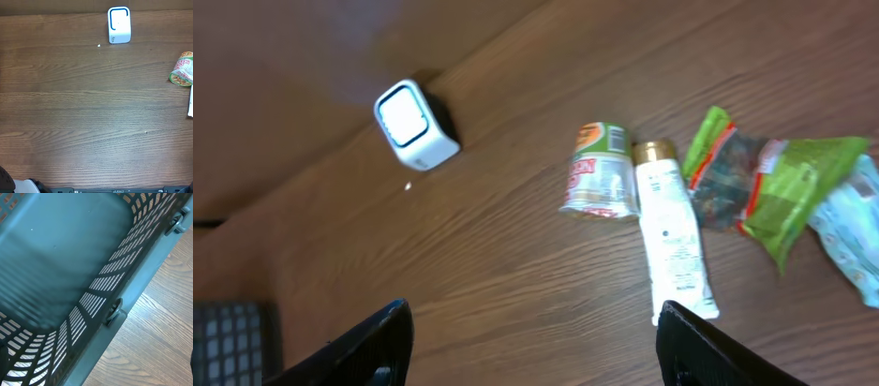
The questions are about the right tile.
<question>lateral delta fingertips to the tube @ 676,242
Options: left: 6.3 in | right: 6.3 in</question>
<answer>right: 6.3 in</answer>
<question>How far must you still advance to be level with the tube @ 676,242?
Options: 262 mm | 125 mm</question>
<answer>262 mm</answer>
